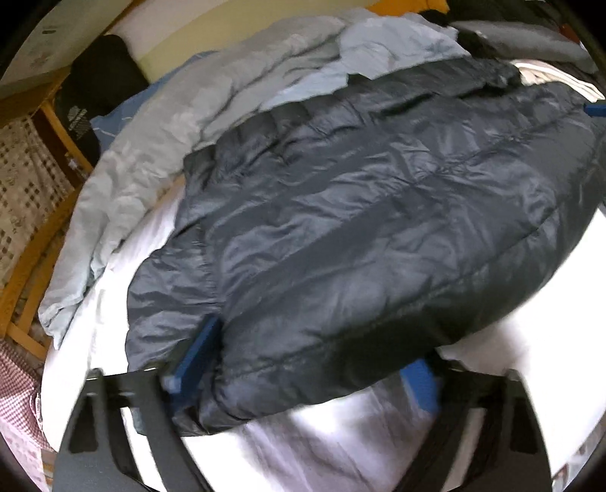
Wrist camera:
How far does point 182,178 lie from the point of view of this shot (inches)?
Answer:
19.3 in
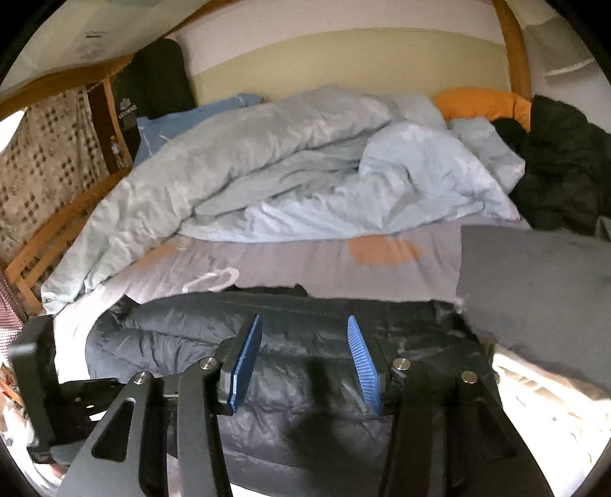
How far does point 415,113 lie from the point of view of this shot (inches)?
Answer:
20.4 in
